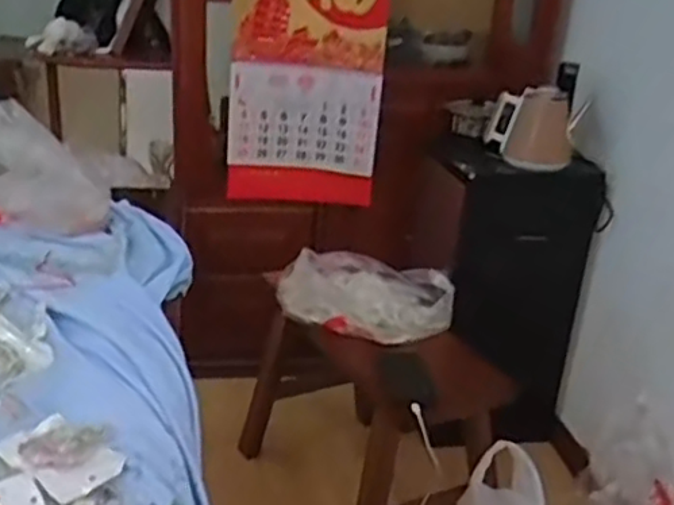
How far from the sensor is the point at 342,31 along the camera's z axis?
176.6 centimetres

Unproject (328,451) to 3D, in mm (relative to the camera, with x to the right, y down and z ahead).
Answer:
(-20, 493, 1920)

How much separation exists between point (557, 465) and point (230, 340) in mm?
915

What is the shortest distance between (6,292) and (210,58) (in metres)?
1.11

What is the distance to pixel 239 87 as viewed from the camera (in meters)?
1.81

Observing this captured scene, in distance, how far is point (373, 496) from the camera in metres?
1.43

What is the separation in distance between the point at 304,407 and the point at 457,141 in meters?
0.74

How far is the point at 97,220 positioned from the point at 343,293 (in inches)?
20.78

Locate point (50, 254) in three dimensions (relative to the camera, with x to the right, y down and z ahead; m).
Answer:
(-0.425, 0.003, 1.138)

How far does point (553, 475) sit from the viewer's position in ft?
6.31

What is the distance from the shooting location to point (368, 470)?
1.42 meters

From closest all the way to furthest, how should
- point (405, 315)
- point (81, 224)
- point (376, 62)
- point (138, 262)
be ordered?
point (138, 262) → point (81, 224) → point (405, 315) → point (376, 62)

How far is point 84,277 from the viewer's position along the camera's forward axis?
41.38 inches

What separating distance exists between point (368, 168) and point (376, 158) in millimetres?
36

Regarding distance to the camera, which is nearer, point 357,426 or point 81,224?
point 81,224

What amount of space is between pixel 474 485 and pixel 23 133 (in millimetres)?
1003

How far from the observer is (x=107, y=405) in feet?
2.57

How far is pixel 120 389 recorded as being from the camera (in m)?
0.80

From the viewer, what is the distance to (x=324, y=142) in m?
1.89

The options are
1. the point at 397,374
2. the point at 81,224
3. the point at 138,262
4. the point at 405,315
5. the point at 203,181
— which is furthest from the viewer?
the point at 203,181

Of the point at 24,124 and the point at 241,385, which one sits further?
the point at 241,385

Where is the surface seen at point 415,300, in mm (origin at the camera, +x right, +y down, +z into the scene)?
(162, 99, 1614)

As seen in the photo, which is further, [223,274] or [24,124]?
[223,274]
